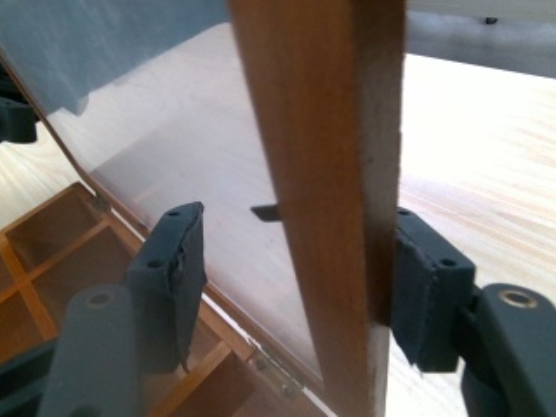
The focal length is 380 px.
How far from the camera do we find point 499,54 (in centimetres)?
178.3

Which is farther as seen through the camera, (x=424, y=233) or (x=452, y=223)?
(x=452, y=223)

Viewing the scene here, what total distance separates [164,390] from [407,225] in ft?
0.439

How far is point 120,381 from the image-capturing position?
46mm

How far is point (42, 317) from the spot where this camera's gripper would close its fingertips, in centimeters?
16.4

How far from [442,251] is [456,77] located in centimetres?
36.4

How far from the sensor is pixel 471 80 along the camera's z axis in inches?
14.67

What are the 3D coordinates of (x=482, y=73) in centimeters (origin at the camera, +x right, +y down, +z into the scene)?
(19.8, -13.1, 37.9)

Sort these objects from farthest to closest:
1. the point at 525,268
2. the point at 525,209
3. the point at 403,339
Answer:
the point at 525,209
the point at 525,268
the point at 403,339

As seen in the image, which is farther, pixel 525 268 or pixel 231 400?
pixel 525 268

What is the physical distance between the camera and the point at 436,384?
191 mm

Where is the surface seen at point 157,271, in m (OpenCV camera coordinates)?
(-0.022, 0.012, 0.068)

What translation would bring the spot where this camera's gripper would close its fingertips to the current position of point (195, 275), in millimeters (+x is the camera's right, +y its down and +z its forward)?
(-21, 9, -24)

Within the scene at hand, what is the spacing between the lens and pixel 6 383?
57 mm

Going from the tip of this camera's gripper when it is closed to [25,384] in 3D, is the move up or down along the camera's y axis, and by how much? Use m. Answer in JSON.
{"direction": "down", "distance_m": 0.023}

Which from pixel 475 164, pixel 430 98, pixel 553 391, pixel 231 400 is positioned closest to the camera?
pixel 553 391

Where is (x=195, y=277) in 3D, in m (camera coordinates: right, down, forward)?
(-0.020, 0.016, 0.088)

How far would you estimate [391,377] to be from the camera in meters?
0.197

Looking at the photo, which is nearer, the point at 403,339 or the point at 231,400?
the point at 403,339

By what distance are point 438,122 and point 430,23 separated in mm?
2165

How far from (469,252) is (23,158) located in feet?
1.552

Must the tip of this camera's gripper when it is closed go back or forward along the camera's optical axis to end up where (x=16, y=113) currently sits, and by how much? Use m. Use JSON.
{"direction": "forward", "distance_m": 0.087}

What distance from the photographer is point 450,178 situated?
0.944ft

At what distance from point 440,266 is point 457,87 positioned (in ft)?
1.156

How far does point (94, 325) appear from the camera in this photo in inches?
2.21

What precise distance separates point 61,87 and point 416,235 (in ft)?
0.557

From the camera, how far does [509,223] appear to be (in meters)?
0.251
